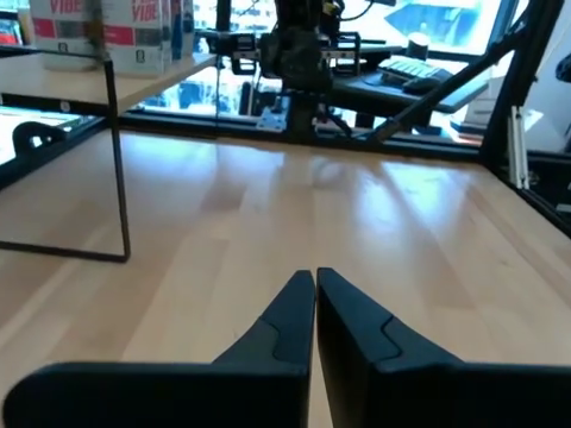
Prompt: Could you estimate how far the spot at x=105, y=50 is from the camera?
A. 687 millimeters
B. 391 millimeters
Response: B

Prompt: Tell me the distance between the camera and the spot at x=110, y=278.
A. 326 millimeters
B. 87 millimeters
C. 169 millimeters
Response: A

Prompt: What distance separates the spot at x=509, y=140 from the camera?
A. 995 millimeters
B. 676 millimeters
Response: B

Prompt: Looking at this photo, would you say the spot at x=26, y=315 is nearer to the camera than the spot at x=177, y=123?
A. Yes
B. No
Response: A

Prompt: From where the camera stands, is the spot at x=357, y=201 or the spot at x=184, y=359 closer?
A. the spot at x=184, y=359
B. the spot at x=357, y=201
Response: A

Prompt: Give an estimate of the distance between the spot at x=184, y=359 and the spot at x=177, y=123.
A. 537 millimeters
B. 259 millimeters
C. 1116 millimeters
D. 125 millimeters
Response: A

